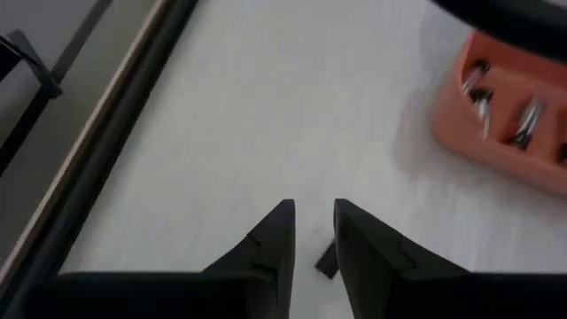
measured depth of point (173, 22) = 25.1 cm.
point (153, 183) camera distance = 21.4 cm.
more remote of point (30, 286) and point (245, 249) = Point (30, 286).
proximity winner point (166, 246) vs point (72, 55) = Point (166, 246).
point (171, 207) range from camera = 20.8 cm.
